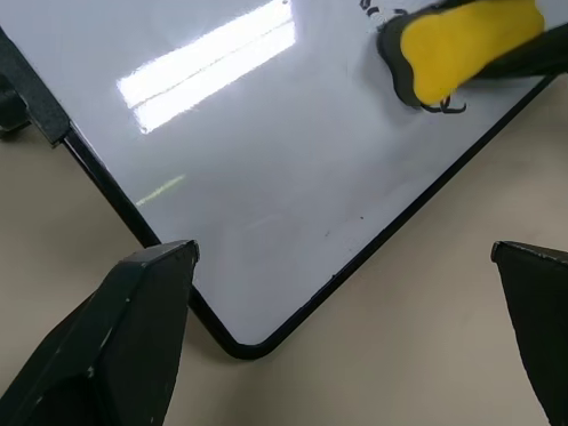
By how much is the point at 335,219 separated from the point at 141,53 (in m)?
0.082

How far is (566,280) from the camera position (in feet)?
0.242

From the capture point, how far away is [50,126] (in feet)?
0.391

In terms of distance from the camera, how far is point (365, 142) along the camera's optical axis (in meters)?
0.169

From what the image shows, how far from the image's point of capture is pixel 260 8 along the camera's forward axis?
152mm

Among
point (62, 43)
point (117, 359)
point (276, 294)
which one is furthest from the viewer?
point (276, 294)

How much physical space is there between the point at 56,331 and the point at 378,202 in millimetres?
127

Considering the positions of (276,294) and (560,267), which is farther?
(276,294)

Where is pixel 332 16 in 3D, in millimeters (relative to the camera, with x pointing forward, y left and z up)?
(164, -18, 72)

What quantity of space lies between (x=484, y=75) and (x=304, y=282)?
121 mm

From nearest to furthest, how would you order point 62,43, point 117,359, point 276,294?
point 117,359, point 62,43, point 276,294

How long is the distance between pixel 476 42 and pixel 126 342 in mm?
175

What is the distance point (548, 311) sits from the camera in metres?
0.080

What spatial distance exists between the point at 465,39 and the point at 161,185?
133 mm

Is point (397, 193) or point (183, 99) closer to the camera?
point (183, 99)

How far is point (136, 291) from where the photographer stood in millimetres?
72

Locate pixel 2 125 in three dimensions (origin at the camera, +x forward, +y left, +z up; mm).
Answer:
(116, 70, 22)

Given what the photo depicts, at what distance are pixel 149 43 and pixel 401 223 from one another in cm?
10.9

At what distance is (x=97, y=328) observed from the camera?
65mm

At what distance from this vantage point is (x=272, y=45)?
0.503 feet

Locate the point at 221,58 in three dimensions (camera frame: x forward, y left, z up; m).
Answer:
(0.145, 0.020, 0.049)

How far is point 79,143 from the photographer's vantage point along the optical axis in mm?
125

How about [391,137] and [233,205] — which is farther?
[391,137]
